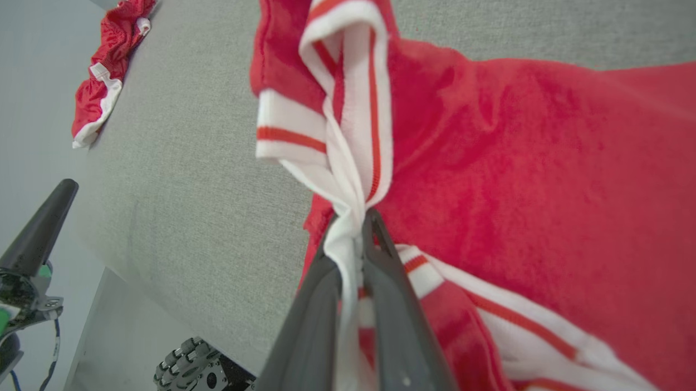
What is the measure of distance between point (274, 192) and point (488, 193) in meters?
0.138

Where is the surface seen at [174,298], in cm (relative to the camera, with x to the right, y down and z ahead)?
(-15.5, 9.2, 24.1)

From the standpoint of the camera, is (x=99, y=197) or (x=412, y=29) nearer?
(x=412, y=29)

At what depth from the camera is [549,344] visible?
4.45 inches

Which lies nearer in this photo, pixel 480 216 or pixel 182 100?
pixel 480 216

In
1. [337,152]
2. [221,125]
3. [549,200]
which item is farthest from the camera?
[221,125]

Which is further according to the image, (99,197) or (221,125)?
(99,197)

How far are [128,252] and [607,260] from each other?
0.391m

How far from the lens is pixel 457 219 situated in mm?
139

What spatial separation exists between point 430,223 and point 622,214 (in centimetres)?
7.9

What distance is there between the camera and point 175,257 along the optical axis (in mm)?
247

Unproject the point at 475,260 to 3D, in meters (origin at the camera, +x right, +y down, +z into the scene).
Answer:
(0.062, 0.031, 0.133)

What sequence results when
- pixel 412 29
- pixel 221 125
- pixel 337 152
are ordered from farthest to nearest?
pixel 221 125
pixel 412 29
pixel 337 152

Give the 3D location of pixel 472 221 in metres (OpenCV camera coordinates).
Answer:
(0.062, 0.013, 0.136)

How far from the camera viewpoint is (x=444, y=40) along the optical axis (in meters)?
0.167

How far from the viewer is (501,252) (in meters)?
0.129

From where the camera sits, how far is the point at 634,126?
0.112 metres

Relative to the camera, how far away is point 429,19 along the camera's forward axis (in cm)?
17.5

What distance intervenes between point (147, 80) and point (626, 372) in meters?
0.504

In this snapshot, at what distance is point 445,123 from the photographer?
13.5 cm

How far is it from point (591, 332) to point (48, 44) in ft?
3.692

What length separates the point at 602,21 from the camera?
132 millimetres

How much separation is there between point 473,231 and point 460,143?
0.045m
